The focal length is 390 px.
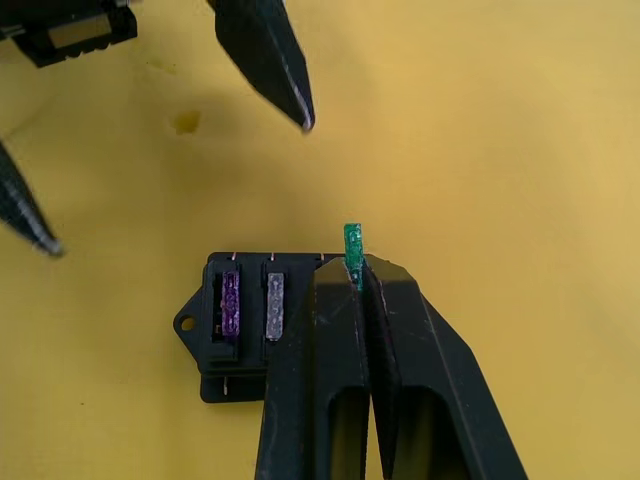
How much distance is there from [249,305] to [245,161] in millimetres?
65

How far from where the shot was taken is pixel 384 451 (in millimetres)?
68

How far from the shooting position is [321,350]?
0.206 ft

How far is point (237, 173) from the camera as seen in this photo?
163 millimetres

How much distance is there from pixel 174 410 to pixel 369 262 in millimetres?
87

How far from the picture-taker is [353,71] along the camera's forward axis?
7.69 inches

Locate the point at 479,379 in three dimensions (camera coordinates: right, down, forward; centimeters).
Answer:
(2.6, 2.3, 6.3)

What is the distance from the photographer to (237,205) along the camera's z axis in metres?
0.16

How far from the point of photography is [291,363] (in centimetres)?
6.4

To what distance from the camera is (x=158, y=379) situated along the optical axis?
131mm

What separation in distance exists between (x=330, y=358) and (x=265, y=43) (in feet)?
0.33

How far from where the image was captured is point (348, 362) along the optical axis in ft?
0.20

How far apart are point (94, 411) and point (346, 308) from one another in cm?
10.3

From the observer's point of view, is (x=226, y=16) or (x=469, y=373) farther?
(x=226, y=16)

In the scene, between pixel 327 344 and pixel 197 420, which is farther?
pixel 197 420

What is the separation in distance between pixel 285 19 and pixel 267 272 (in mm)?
82

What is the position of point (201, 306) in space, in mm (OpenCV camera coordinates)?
(-42, 24, 135)

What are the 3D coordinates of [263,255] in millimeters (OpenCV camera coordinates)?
(-21, 6, 142)

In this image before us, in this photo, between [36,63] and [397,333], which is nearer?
[397,333]

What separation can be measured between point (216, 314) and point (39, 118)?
0.11 m

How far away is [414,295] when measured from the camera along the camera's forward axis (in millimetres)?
75
